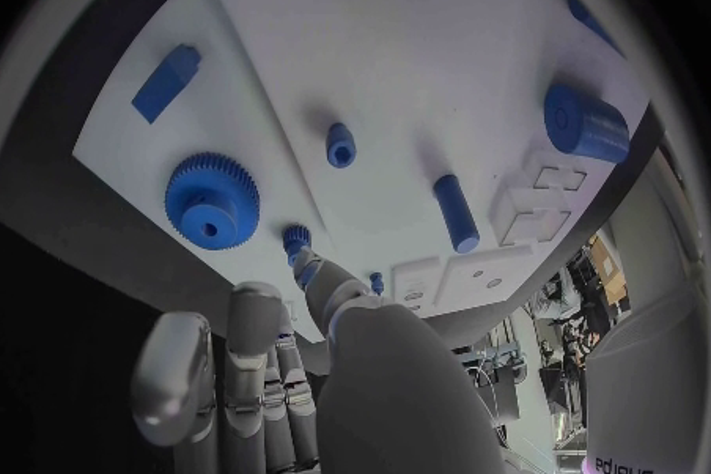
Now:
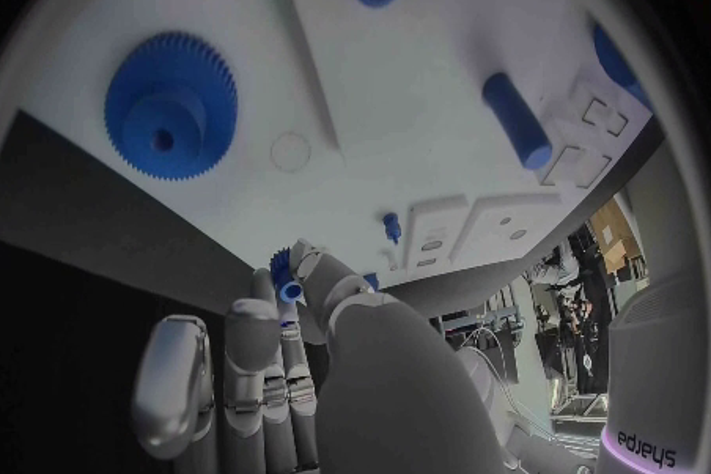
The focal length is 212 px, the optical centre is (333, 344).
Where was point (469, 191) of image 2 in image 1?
[441, 253]
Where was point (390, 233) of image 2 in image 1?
[375, 289]
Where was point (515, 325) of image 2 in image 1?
[516, 361]
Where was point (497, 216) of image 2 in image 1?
[470, 270]
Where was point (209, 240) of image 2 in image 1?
[233, 285]
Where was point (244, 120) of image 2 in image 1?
[264, 214]
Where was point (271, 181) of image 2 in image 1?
[282, 251]
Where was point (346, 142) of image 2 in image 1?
[336, 230]
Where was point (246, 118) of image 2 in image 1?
[265, 213]
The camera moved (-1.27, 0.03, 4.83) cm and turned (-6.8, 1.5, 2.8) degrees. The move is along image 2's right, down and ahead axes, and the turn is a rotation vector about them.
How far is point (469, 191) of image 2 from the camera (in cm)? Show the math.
In image 1: (441, 253)
Lens distortion: too large to triangulate
Estimated depth ≈ 14.0 cm
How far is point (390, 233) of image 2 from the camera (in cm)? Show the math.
In image 1: (375, 289)
Lens distortion: too large to triangulate
Estimated depth ≈ 16.6 cm
